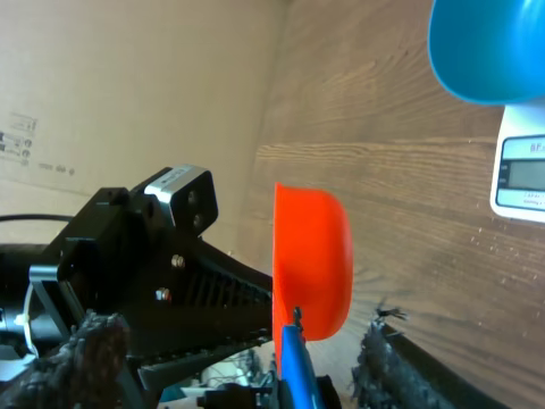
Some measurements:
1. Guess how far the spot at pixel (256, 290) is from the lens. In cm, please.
17.3 centimeters
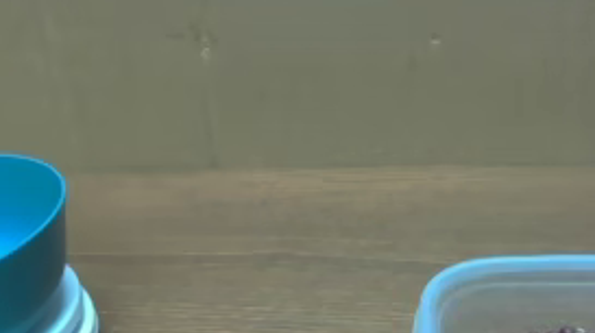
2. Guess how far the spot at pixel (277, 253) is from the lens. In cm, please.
50.5 centimeters
